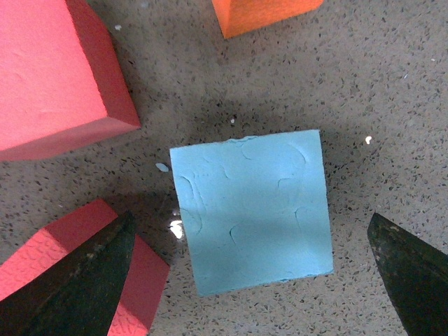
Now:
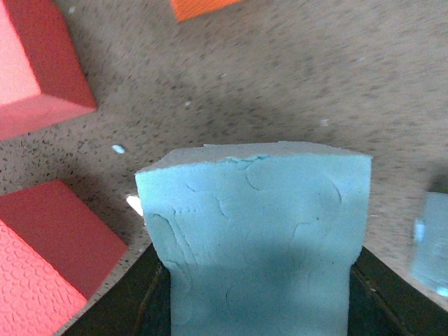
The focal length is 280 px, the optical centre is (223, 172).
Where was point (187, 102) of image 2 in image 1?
[233, 119]
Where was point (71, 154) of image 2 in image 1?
[113, 172]
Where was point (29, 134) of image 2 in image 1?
[71, 152]
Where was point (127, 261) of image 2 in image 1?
[168, 283]
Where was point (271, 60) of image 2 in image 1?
[317, 78]
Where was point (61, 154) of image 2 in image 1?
[103, 172]
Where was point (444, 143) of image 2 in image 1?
out of view
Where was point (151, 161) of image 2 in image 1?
hidden
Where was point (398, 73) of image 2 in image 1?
[444, 91]
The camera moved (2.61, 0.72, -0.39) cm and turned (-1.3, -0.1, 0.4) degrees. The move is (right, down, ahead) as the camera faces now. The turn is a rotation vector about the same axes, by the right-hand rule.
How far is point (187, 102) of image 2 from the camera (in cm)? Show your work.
Match in image 1: (233, 119)
Lens distortion: small
Corrected for the turn = (233, 119) rotated by (1.3, 0.1, -0.4) degrees = (233, 112)
Shift in x = 233 - 187 = 46 px
Pixels from centre = 233 - 223 = 10 px
Depth = (focal length × move right - pixels from centre × move ahead) / shift = (280 × 2.61 - 10 × (-0.39)) / 46 = (730.8 - (-3.9)) / 46 = 734.7 / 46 = 16.0 cm
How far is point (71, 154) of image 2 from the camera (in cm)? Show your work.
Match in image 1: (113, 172)
Lens distortion: small
Corrected for the turn = (113, 172) rotated by (1.3, 0.1, -0.4) degrees = (114, 166)
Shift in x = 114 - 71 = 43 px
Pixels from centre = 114 - 223 = -109 px
Depth = (focal length × move right - pixels from centre × move ahead) / shift = (280 × 2.61 - (-109) × (-0.39)) / 43 = (730.8 - 42.51) / 43 = 688.29 / 43 = 16.0 cm
